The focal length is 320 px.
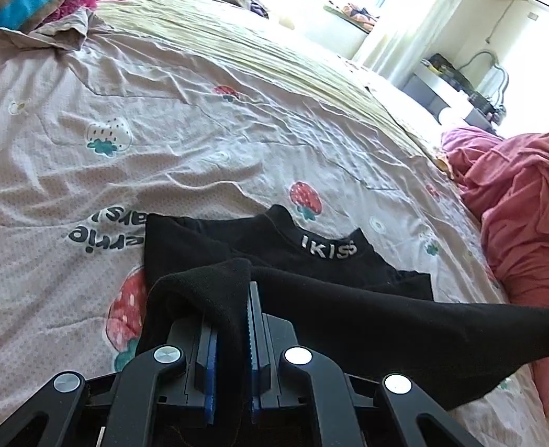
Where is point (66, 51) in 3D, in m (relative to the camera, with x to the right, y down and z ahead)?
(-0.345, -0.297, 0.409)

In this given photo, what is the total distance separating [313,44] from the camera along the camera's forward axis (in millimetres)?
1482

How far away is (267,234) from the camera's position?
0.358m

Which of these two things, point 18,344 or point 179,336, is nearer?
point 179,336

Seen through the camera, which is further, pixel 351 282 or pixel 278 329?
pixel 351 282

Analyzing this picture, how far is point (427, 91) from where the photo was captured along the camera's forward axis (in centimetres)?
274.2

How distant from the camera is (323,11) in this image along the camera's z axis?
7.731ft

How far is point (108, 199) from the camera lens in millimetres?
285

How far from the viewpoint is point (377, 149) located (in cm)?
74.4

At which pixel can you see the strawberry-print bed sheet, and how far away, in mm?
(20, 175), 243 mm

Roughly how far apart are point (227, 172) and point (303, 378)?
13.78 inches

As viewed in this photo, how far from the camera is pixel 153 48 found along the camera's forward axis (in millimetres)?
532

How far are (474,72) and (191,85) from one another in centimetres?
341.4

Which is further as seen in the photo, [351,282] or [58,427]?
[351,282]

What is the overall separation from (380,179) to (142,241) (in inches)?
20.51

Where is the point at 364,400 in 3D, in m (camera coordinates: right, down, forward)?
(0.023, 0.043, 0.069)

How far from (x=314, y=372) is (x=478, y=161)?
3.608 ft

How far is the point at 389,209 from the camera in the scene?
58.9 centimetres
